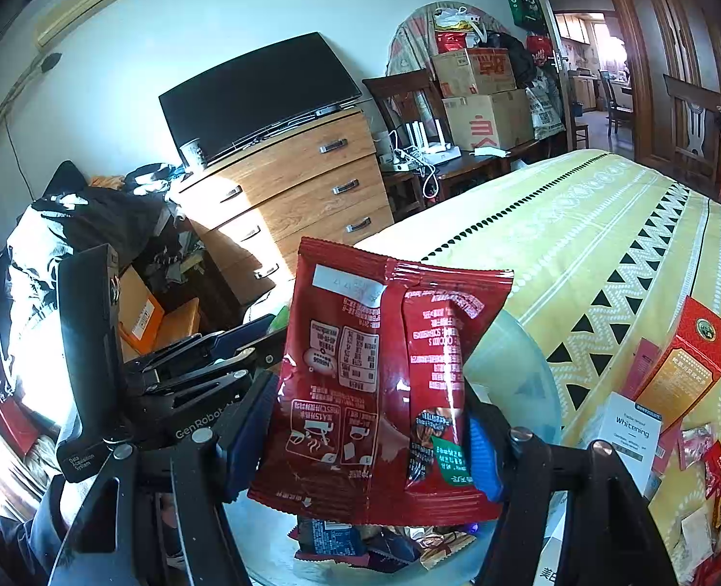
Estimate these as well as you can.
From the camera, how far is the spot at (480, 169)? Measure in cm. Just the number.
129.6
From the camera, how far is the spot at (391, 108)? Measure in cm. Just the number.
134.1
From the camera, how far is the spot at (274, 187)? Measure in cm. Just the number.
100.2
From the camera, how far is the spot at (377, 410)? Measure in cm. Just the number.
10.1
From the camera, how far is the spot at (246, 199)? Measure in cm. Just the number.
97.9
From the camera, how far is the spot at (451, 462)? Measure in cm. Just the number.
8.4
